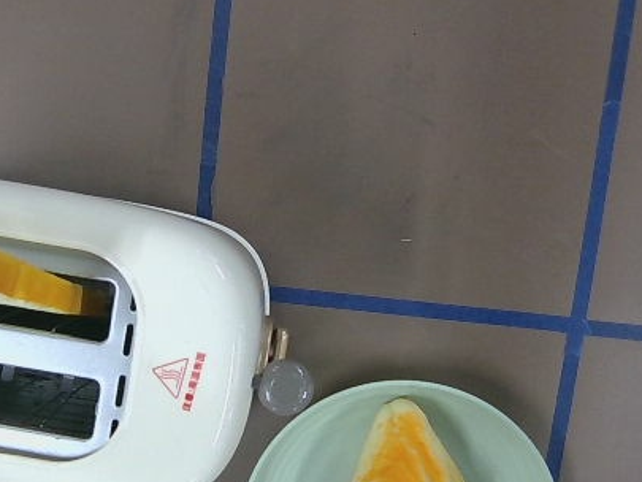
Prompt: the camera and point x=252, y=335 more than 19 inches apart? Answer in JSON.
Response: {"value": false}

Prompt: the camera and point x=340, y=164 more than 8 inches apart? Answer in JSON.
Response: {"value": true}

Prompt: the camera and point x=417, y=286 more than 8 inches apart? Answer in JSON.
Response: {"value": true}

